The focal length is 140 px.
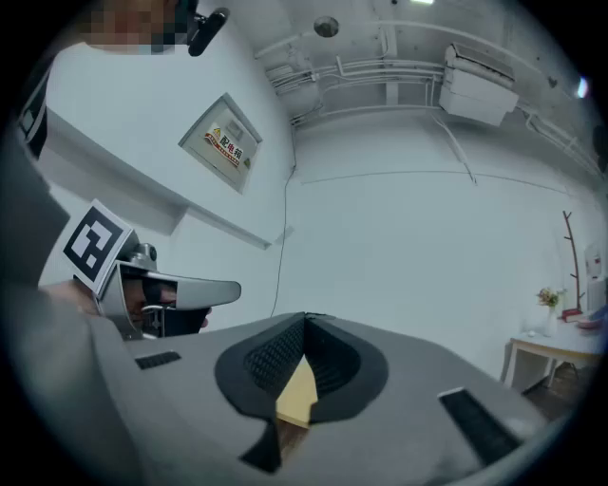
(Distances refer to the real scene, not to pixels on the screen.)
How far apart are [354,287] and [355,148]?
1.282 metres

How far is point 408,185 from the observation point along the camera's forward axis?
94.9 cm

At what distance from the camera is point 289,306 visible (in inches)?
39.84

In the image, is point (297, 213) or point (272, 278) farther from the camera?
point (297, 213)

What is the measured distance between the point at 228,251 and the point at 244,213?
0.823 ft

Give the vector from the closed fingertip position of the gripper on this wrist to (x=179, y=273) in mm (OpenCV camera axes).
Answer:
(-551, 93, 405)

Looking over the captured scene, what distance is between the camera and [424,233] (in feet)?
2.696

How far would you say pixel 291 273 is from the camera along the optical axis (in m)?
1.088

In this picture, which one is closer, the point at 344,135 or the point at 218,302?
the point at 218,302

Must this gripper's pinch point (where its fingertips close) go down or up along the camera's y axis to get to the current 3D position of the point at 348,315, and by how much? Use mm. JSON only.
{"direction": "down", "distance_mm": 435}

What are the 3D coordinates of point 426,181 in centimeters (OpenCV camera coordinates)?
(98.4, -48.0, 90.1)

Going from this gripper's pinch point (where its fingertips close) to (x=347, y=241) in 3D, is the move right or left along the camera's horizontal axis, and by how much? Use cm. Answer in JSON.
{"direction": "right", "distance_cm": 31.8}

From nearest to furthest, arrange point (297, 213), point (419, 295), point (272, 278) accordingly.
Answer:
point (419, 295) → point (272, 278) → point (297, 213)

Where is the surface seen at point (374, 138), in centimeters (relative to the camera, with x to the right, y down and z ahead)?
(72.0, -105.3, 118.9)

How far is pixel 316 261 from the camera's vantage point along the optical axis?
1.046 metres

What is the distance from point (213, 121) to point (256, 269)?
1012 mm

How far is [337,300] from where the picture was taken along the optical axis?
908mm

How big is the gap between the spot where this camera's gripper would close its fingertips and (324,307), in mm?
922

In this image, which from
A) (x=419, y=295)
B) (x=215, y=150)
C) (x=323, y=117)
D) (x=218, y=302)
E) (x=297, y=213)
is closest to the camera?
(x=218, y=302)

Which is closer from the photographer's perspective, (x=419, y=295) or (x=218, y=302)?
(x=218, y=302)

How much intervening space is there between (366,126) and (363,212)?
43.44 inches

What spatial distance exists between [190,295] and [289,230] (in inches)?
43.05

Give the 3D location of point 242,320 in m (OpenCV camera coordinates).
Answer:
(-0.418, 0.541, 0.861)

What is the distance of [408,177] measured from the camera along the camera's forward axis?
0.970m

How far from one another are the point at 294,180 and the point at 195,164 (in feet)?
2.928

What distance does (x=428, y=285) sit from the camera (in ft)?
2.367

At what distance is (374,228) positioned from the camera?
964 mm
